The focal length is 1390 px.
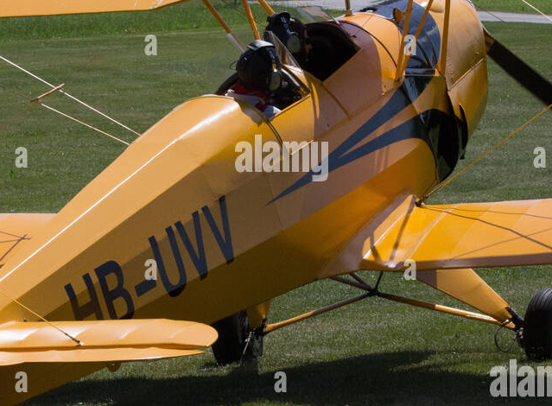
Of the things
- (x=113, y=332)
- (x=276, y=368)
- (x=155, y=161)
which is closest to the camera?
(x=113, y=332)

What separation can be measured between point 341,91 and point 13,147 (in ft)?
38.3

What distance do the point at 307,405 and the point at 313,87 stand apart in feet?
7.23

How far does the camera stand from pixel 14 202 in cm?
1673

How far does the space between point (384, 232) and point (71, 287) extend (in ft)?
10.1

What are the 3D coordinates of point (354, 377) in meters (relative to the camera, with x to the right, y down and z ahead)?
(0.56, 1.24, 9.91)

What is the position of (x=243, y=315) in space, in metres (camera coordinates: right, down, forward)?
(-0.24, 0.83, 10.29)

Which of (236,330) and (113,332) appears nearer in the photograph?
(113,332)

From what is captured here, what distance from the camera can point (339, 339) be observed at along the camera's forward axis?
1120 centimetres

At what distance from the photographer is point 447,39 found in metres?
10.6

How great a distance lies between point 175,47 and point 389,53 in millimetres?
23466

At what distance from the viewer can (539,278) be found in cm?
1302

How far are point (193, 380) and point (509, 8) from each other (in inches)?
1274

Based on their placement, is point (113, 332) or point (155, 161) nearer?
point (113, 332)

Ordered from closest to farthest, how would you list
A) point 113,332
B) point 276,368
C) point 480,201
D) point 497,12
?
point 113,332
point 276,368
point 480,201
point 497,12

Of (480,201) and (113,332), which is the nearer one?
(113,332)

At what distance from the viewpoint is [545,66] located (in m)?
27.8

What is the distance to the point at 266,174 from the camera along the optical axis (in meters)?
8.98

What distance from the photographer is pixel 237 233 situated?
876 centimetres

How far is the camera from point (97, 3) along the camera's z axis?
377 inches

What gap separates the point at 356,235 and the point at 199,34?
2727 centimetres

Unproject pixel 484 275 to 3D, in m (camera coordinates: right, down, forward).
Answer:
(1.99, 0.70, 13.28)

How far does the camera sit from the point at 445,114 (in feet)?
36.8
